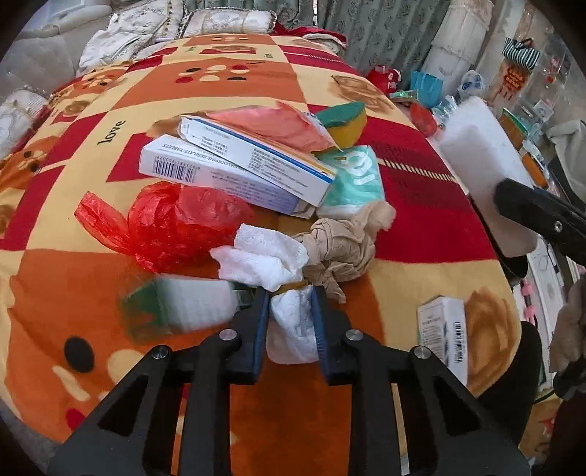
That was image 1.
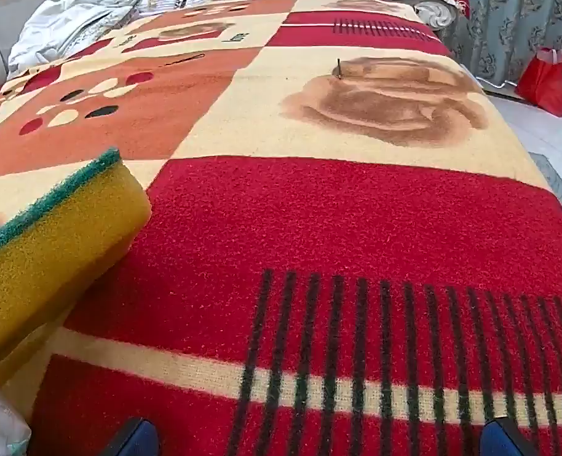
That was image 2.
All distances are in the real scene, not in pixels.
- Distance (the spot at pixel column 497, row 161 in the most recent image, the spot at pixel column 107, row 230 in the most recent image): 21.2 cm
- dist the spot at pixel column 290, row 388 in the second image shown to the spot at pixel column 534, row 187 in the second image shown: 18.1 cm
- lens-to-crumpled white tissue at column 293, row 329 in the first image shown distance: 10.3 cm
